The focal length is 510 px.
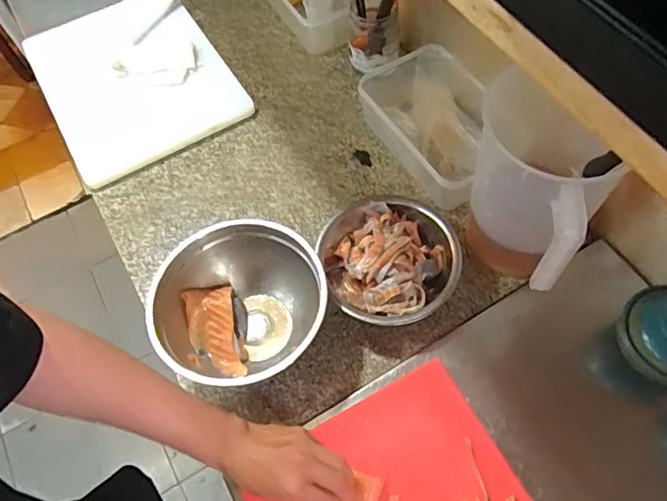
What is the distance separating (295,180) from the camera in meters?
0.828

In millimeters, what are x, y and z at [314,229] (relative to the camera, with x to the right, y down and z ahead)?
(-29, -32, 791)

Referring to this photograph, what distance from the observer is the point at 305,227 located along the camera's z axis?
2.601 ft

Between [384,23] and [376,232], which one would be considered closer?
[376,232]

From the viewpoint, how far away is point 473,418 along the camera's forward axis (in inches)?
23.41

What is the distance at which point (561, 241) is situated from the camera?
20.11 inches

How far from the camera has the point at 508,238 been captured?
2.178 feet

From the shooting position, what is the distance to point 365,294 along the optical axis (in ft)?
2.212

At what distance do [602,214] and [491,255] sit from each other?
0.517ft

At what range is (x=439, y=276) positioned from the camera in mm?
694

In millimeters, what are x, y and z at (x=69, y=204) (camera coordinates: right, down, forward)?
(-1043, -181, 2071)

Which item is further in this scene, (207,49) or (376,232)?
(207,49)

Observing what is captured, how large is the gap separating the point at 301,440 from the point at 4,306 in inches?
11.85

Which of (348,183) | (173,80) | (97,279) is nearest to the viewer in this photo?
(348,183)

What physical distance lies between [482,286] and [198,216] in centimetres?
44.8

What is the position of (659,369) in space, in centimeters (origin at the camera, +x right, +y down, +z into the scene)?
(37.8, 13.8, 57.3)

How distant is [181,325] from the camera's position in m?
0.698

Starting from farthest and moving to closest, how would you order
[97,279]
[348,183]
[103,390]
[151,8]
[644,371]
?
[97,279] > [151,8] > [348,183] > [644,371] > [103,390]

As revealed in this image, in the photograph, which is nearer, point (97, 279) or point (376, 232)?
point (376, 232)

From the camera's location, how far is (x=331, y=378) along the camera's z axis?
0.663 meters

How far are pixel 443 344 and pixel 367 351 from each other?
0.102 metres

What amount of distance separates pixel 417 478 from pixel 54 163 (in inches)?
86.97

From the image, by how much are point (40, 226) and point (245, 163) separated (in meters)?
1.569
